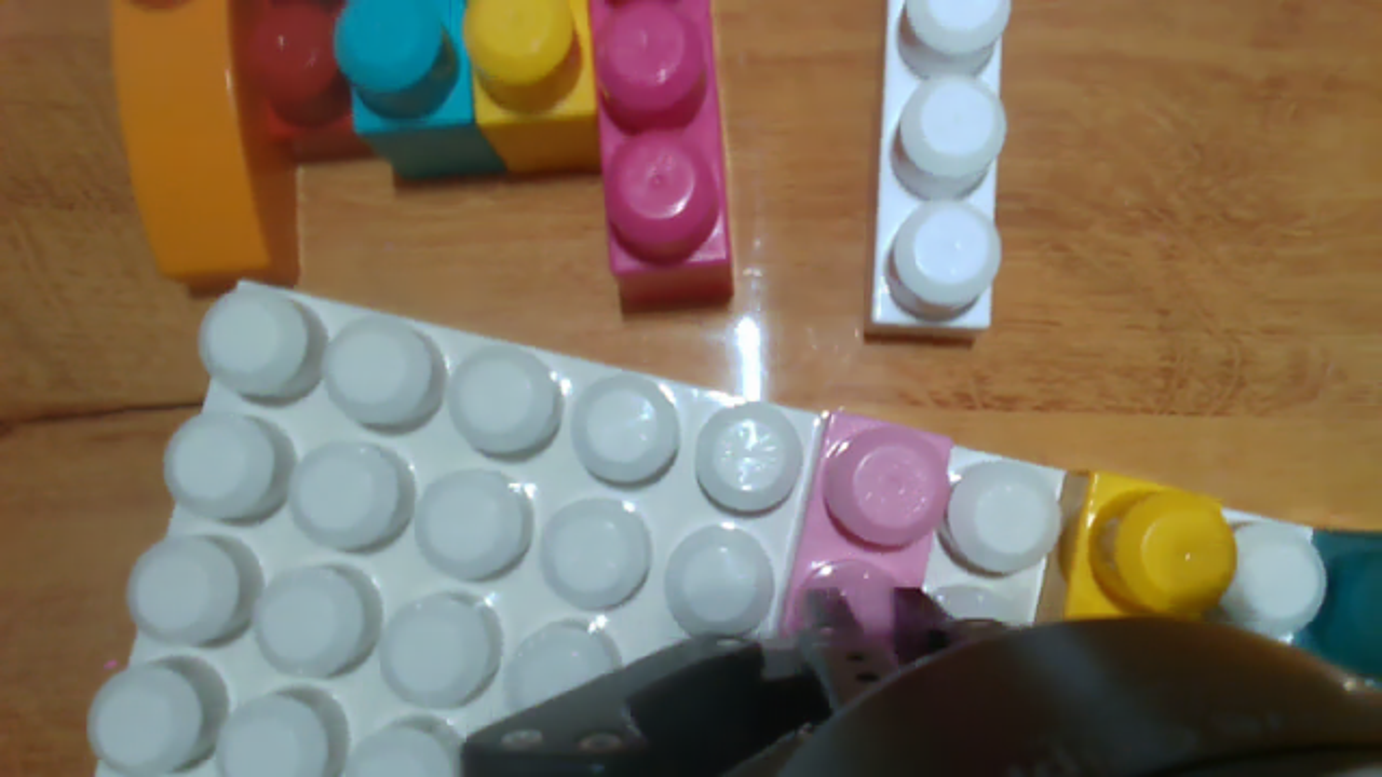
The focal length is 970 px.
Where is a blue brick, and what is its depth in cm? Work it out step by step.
Position in the image: (400, 52)
Edge pixels: (355, 104), (468, 76)
Size in the image = sqrt((468 - 355)**2 + (104 - 76)**2) = 116 px
True size ~ 2.9 cm
Distance = focal length * true size / size in the image = 970 * 2.9 / 116 = 24.2 cm
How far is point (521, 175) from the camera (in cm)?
28.4
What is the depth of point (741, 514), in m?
0.247
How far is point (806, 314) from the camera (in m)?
0.278
